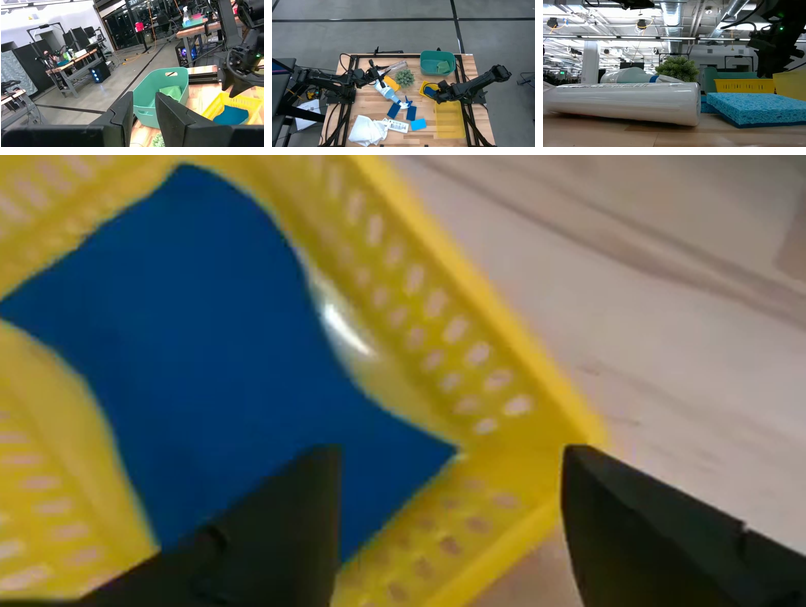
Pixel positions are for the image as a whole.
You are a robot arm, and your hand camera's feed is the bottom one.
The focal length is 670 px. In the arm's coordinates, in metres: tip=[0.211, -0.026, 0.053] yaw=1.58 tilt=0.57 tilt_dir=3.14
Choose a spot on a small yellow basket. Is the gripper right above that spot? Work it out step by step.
Small yellow basket: pixel (432, 385)
Where the gripper would land: (430, 479)
Offset right in the picture ≈ 0.000 m
Offset up in the picture ≈ 0.023 m
Picture right, in the arm's axes = (cos(yaw), sin(yaw)) = (cos(1.58), sin(1.58)) = (-0.009, 1.000)
Picture up, in the arm's axes = (-sin(yaw), cos(yaw)) = (-1.000, -0.009)
Move = offset right * picture right + offset up * picture up = 0.000 * (-0.009, 1.000) + 0.023 * (-1.000, -0.009) = (-0.023, 0.000) m
New position = tip + move = (0.211, -0.026) + (-0.023, 0.000) = (0.188, -0.026) m
Length of the move = sqrt((-0.023)^2 + 0.000^2) = 0.023 m
Lined up (within 0.02 m)? 0.023 >= 0.02, so no
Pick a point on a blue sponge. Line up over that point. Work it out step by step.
Blue sponge: pixel (197, 375)
Where the gripper would land: (430, 479)
Offset right in the picture ≈ -0.060 m
Offset up in the picture ≈ 0.026 m
Picture right, in the arm's axes = (cos(yaw), sin(yaw)) = (cos(1.58), sin(1.58)) = (-0.009, 1.000)
Picture up, in the arm's axes = (-sin(yaw), cos(yaw)) = (-1.000, -0.009)
Move = offset right * picture right + offset up * picture up = -0.060 * (-0.009, 1.000) + 0.026 * (-1.000, -0.009) = (-0.025, -0.060) m
New position = tip + move = (0.211, -0.026) + (-0.025, -0.060) = (0.186, -0.086) m
Length of the move = sqrt((-0.025)^2 + (-0.060)^2) = 0.065 m
Lined up to begin with (within 0.02 m)? 0.065 >= 0.02, so no
